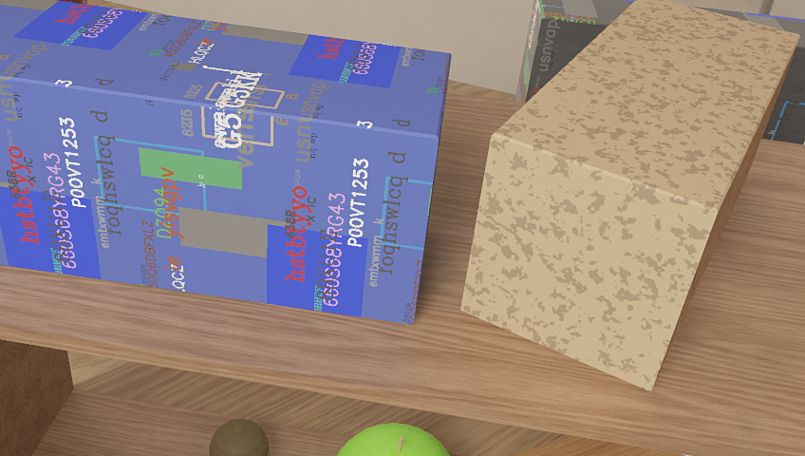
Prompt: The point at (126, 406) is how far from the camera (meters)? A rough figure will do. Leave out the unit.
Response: 0.63

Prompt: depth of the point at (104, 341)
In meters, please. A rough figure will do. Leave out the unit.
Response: 0.28

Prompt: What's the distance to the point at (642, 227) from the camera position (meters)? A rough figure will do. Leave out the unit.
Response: 0.26

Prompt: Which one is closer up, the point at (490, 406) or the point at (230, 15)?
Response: point at (490, 406)

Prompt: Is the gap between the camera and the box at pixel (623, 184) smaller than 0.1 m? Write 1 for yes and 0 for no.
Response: 0

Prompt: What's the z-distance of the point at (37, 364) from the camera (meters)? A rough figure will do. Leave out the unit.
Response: 0.57

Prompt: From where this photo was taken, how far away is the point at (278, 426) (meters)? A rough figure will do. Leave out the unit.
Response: 0.62

